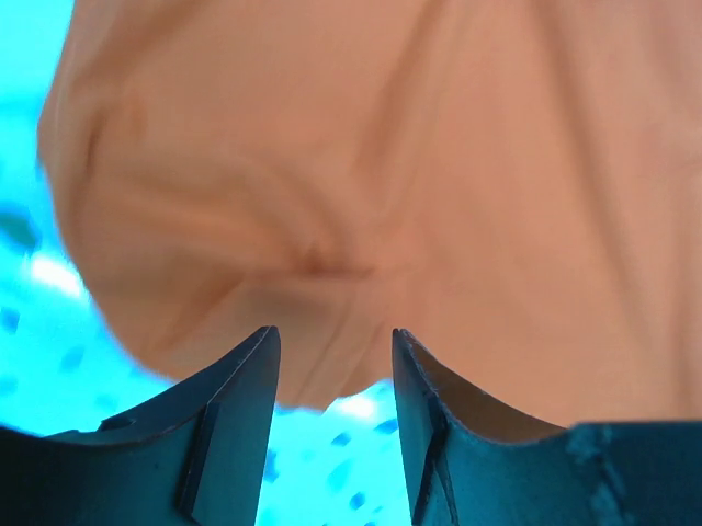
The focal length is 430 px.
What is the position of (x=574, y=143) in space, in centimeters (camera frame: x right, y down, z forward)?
(13.6, -7.8, 26.8)

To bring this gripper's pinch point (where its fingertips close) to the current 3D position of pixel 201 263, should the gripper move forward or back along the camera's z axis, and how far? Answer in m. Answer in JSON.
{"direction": "forward", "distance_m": 0.062}

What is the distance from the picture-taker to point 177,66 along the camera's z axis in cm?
19.5

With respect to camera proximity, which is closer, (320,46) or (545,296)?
(320,46)

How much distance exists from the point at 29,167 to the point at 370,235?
0.160m

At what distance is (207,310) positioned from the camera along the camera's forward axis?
0.703 feet

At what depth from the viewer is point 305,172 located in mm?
220

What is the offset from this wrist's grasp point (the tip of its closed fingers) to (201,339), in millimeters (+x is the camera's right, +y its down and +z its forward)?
(-71, 12, 67)

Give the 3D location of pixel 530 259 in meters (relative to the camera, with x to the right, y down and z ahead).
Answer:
(0.109, -0.005, 0.270)

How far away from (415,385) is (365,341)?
14.8cm

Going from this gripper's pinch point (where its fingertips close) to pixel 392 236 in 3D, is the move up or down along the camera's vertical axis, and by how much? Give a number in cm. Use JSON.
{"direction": "up", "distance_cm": 4.1}

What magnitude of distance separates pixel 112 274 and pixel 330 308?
0.108 metres

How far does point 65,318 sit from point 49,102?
0.314 feet

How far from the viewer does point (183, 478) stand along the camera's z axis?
0.064 metres

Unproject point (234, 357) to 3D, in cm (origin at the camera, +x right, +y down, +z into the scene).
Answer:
(-3.3, 2.4, 11.2)

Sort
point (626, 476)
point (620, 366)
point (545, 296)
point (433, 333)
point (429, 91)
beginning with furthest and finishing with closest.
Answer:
point (620, 366) > point (545, 296) > point (433, 333) > point (429, 91) > point (626, 476)

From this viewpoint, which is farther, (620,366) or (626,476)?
(620,366)

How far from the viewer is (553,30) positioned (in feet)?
0.827

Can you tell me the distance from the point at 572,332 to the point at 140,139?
28.2 cm

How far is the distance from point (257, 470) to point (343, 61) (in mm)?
191

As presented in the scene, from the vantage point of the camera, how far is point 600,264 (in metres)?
0.288

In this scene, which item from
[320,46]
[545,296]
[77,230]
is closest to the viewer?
[77,230]

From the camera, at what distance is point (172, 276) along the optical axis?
0.207m

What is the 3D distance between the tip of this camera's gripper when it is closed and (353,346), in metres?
0.095

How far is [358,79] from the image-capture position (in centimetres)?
22.1

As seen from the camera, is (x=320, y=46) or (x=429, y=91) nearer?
(x=320, y=46)

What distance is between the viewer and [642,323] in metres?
0.308
